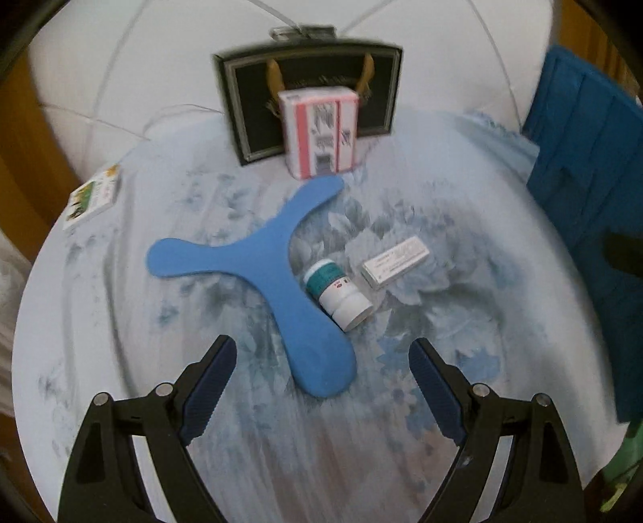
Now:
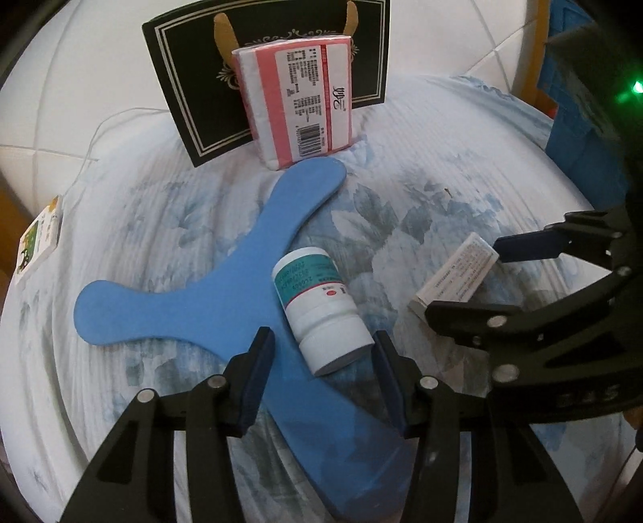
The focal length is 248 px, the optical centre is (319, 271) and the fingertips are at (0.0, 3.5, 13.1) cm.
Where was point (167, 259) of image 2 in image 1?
[219, 225]
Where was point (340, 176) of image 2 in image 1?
[338, 189]
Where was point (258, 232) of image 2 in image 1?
[281, 217]
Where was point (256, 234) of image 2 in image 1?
[280, 218]
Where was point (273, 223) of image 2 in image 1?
[291, 213]
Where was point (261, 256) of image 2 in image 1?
[282, 230]
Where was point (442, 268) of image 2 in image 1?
[385, 252]
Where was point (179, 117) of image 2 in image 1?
[235, 130]
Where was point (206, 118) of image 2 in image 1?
[255, 132]
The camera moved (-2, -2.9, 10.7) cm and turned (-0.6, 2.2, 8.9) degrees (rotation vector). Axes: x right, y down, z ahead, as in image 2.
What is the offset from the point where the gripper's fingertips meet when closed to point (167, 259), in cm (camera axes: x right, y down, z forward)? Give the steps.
In image 1: (219, 225)
Lens distortion: too large to triangulate
Depth ≈ 16.7 cm
Right of the camera ≈ -11.9 cm
Down from the camera ≈ -1.0 cm
Offset = (right, down, depth) − fingertips = (-11.9, -1.0, 16.7) − (0.0, 3.5, 13.1) = (-11.9, -4.5, 3.6) cm
Would the fingertips close on that exact spot? no
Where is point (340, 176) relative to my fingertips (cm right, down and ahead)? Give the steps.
In image 1: (338, 189)
Lens distortion: small
Without the rotation = (338, 189) rotated by (0.6, -2.2, -8.9) degrees = (315, 185)
Disparity in x = 315 − 340 = -25 px
Pixels from centre = 315 − 319 = -4 px
Depth = (focal length × move right − pixels from centre × move ahead) ÷ disparity = (248 × (-2) − (-4) × 10.7) ÷ (-25) = (-496 − (-42.8)) ÷ (-25) = -453.2 ÷ (-25) = 18.1 cm
Right of the camera ≈ 1.6 cm
Down from the camera ≈ -7.3 cm
Offset = (right, down, depth) − fingertips = (1.6, -7.3, 18.1) − (0.0, 3.5, 13.1) = (1.6, -10.8, 5.0) cm
Would the fingertips close on that exact spot? no
